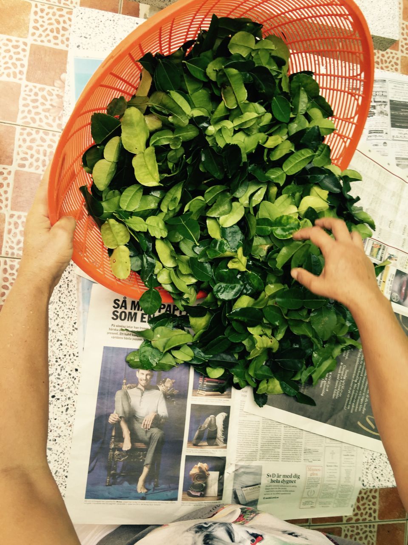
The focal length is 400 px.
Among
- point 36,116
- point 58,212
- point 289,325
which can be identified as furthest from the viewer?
point 36,116

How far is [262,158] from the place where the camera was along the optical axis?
60 centimetres

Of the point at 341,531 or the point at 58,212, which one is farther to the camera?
the point at 341,531

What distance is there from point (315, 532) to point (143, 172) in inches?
24.4

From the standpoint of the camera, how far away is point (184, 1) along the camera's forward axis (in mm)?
394

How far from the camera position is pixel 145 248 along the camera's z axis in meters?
0.57

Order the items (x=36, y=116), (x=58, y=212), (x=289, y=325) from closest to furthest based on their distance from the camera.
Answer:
1. (x=58, y=212)
2. (x=289, y=325)
3. (x=36, y=116)

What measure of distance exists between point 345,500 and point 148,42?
85cm

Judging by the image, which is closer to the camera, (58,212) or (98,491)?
(58,212)

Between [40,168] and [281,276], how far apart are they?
0.48 metres

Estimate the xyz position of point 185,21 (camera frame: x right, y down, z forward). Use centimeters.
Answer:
(-2, -34, 54)

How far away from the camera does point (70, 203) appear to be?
23.3 inches

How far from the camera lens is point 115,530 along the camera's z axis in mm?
688

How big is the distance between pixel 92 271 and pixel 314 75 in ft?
1.69

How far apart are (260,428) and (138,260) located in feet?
1.27

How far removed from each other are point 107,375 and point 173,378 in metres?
0.12

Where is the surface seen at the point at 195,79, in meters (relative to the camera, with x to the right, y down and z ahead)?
(-0.01, -0.27, 0.55)

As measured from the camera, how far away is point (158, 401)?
70 cm

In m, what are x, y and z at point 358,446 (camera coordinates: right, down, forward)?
(0.30, 0.33, 0.76)

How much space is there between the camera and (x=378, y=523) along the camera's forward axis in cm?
87

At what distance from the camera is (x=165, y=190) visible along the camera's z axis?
585 millimetres

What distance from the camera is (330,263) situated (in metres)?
0.46

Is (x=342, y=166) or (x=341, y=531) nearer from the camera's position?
(x=342, y=166)
